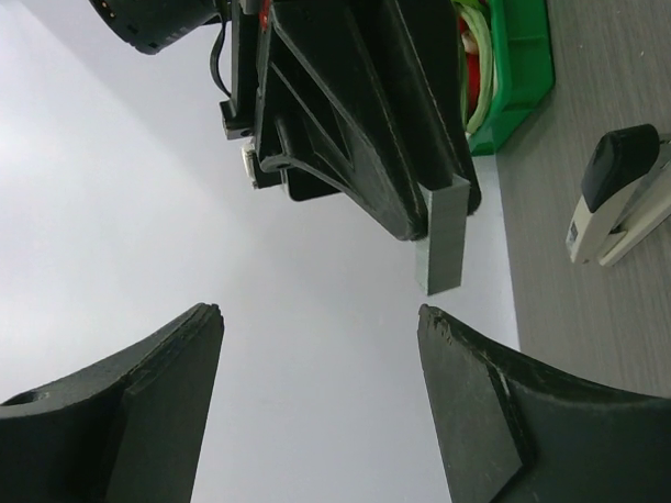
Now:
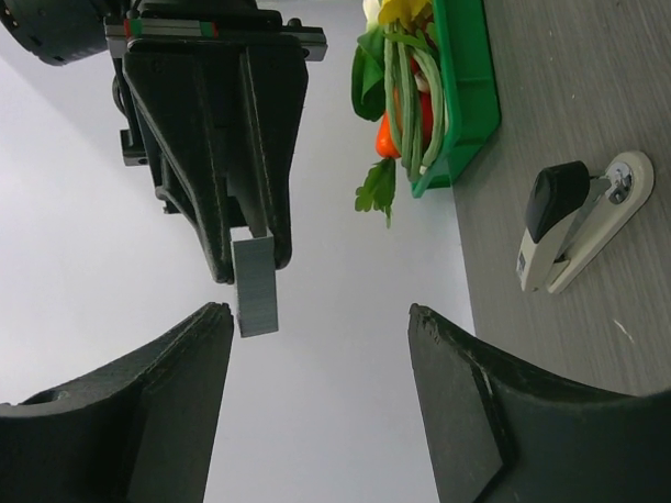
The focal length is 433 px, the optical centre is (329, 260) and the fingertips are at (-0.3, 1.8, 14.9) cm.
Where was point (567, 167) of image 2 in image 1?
[634, 130]
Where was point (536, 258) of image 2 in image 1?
[590, 228]
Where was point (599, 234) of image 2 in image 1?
[663, 204]
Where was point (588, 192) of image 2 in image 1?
[656, 158]
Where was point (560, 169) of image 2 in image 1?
[627, 133]
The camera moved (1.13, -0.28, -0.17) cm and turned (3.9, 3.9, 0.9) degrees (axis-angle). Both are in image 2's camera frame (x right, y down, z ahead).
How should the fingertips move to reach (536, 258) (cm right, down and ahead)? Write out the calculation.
Match in image 1: (590, 228)
Lens distortion: small, but the parallax is too slight for a reliable depth
Depth by eye ≈ 33.8 cm
Right of the camera ≈ 16.3 cm
Down from the camera ≈ -0.1 cm
From the fingertips = (right, down, depth) - fingertips = (16.3, -0.1, 33.8) - (-0.3, 1.8, 14.9) = (16.6, -1.9, 18.9) cm
Between the fingers? no
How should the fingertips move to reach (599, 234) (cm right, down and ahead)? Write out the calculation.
Match in image 1: (663, 204)
Lens distortion: small
Corrected for the turn = (663, 204) rotated by (-3.9, -3.9, -0.9) degrees = (616, 231)
Shift in x = 616 - 599 = 17 px
Pixels from centre = 616 - 329 = 287 px
Depth = (focal length × move right - pixels from centre × move ahead) / shift = (433 × 1.13 - 287 × (-0.17)) / 17 = (489.29 - (-48.79)) / 17 = 538.08 / 17 = 31.7 cm
Right of the camera ≈ 20.0 cm
Down from the camera ≈ -1.9 cm
From the fingertips = (right, down, depth) - fingertips = (20.0, -1.9, 31.7) - (-0.3, 1.8, 14.9) = (20.3, -3.7, 16.8) cm
Between the fingers? no
